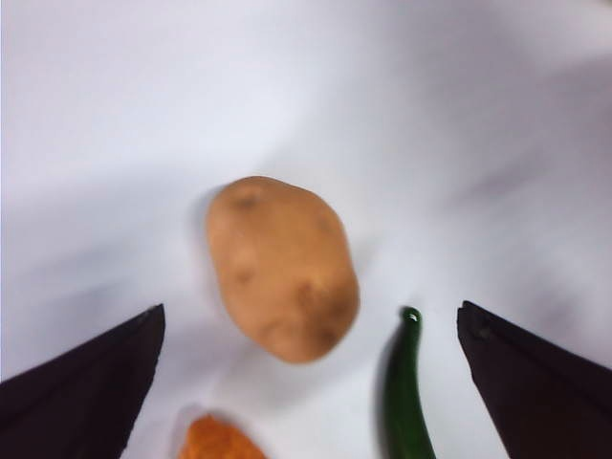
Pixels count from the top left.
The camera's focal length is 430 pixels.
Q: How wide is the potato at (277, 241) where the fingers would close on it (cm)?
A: 6.0
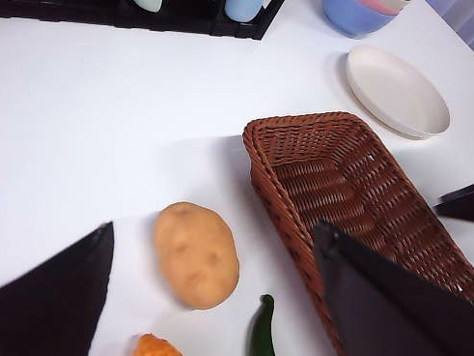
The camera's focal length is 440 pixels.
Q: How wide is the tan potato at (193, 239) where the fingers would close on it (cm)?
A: 6.2
